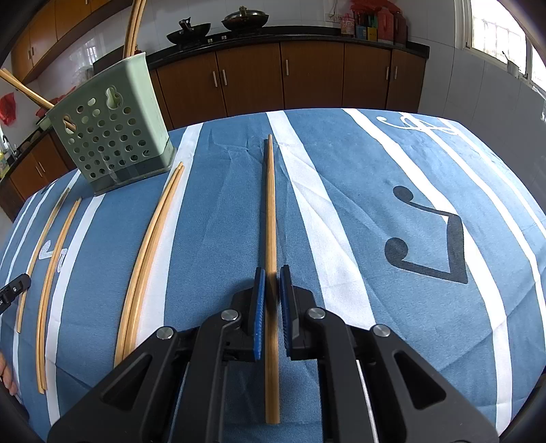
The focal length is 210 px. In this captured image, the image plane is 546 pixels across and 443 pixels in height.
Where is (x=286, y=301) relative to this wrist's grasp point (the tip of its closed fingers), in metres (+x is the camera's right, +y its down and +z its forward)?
(0.005, -0.001, -0.039)

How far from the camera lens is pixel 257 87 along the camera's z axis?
1.134 m

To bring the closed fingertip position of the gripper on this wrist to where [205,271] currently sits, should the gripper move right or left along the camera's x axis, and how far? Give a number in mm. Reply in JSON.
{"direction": "left", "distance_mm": 48}

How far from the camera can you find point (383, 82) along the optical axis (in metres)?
1.137

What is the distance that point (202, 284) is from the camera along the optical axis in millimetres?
133

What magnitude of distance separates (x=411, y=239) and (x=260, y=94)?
1339mm

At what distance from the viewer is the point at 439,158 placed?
8.65 inches

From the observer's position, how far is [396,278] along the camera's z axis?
0.405 ft

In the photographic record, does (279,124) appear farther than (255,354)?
Yes

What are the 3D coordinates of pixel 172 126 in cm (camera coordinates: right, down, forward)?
(-68.9, -64.9, 122.0)

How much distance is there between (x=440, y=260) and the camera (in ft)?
0.413

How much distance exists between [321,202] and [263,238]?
59 millimetres

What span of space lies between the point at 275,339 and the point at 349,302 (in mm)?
50

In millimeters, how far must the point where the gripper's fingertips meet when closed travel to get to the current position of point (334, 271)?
40

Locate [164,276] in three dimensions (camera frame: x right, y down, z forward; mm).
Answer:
(-80, 41, 137)

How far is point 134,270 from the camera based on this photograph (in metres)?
0.136

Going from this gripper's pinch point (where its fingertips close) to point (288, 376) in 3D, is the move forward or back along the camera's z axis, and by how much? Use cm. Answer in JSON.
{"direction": "back", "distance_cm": 3.7}

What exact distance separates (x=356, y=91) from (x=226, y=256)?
1551mm

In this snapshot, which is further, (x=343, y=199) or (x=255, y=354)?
(x=343, y=199)

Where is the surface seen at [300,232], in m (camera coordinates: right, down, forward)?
(0.020, 0.009, 0.156)

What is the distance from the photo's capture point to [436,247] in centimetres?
13.4

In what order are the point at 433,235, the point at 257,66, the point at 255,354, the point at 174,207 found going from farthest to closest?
the point at 257,66
the point at 174,207
the point at 433,235
the point at 255,354

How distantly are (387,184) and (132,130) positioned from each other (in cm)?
27.2

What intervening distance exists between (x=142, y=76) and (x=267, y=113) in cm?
20.8

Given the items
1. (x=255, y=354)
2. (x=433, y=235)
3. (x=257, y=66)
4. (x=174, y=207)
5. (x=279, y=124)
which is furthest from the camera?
(x=257, y=66)

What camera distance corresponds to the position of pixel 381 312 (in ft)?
0.362

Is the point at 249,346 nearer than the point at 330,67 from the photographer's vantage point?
Yes
